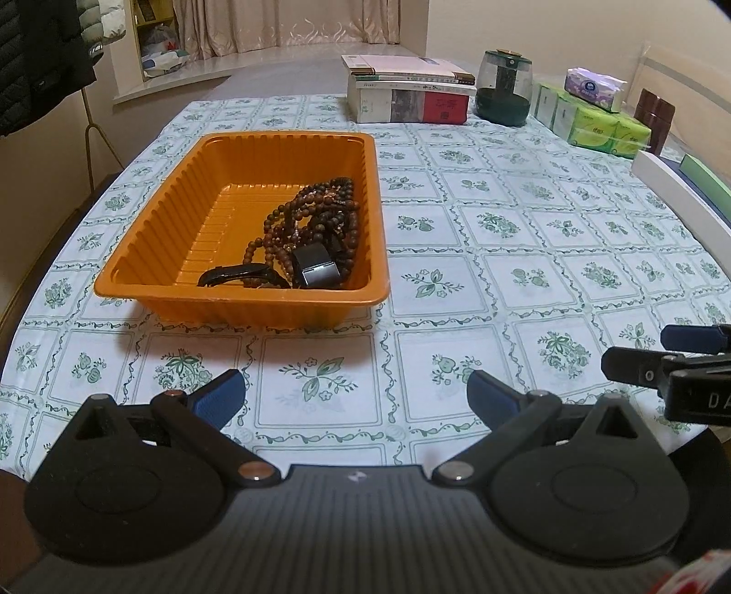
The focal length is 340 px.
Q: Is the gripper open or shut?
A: The gripper is open.
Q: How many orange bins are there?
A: Just one.
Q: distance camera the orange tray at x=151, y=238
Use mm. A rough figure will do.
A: Approximately 246mm.
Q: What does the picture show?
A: A robot gripper faces a table with a floral cover, holding an orange plastic bin of dark beads and other items, with boxes and a jar behind.
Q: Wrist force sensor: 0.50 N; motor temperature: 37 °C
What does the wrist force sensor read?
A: The wrist force sensor reads 0.50 N.
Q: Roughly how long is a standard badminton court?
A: About 13.4 metres.
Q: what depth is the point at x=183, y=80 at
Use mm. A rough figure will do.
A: The depth is 1137mm.
